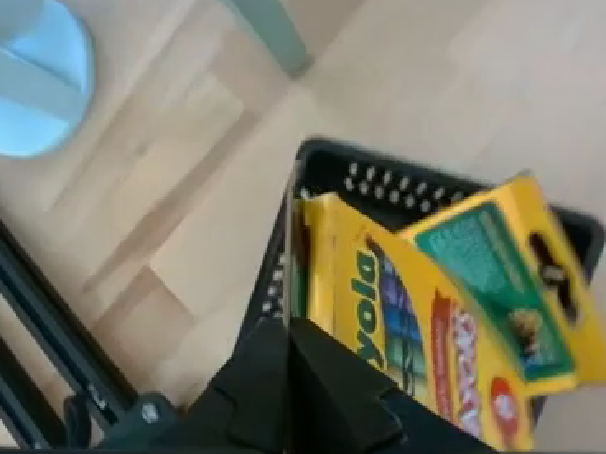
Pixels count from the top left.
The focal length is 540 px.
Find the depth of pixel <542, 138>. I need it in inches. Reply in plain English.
Relative to the camera, pixel <542, 138> sits at a depth of 10.0 inches.
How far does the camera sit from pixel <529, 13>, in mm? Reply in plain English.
Relative to the camera, pixel <529, 13> sits at a depth of 258 millimeters.
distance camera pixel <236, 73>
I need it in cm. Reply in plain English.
In camera coordinates, pixel <236, 73> has a depth of 29.5 centimeters.
